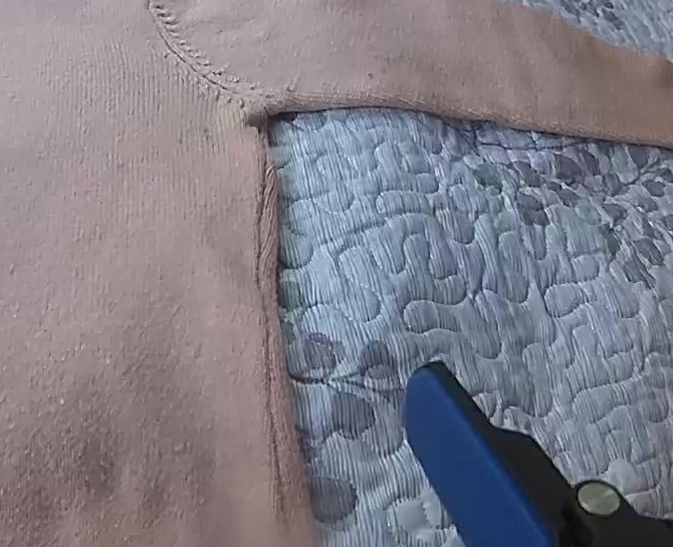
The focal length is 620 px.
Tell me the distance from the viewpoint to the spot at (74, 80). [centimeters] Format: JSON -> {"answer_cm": 35.5}
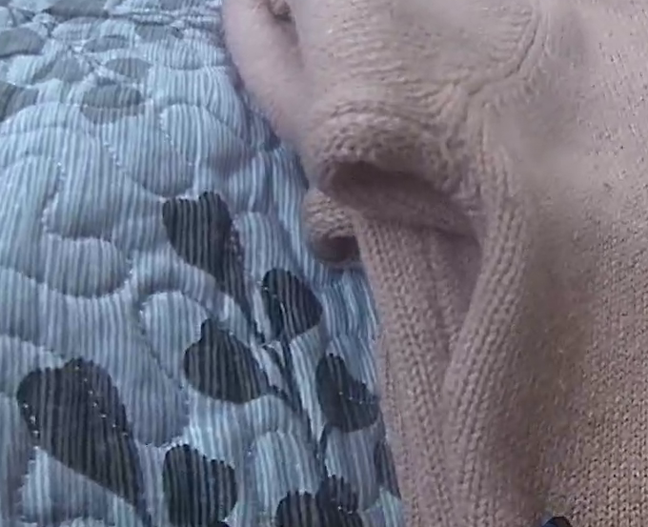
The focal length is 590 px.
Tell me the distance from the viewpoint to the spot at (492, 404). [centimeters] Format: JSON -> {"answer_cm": 10.1}
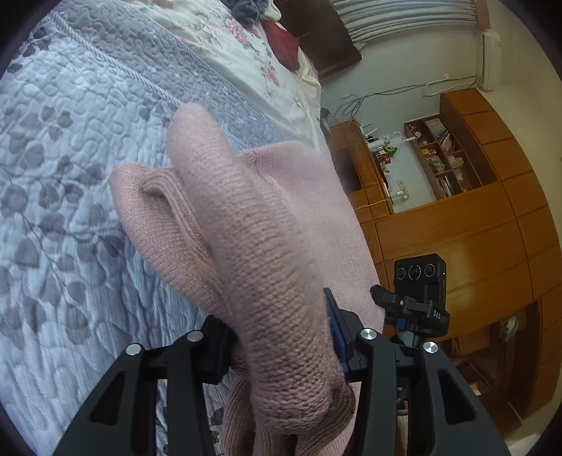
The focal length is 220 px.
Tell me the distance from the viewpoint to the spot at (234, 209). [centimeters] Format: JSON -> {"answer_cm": 7.6}
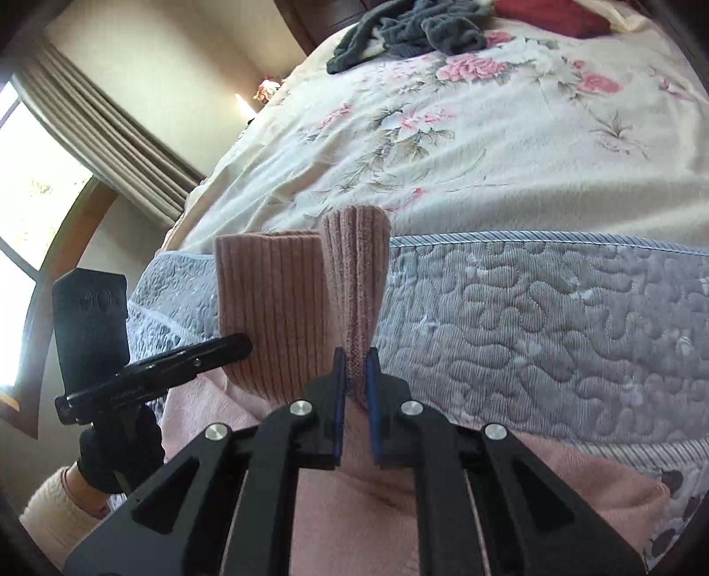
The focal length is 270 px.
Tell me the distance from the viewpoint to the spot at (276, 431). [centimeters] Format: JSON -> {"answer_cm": 6.7}
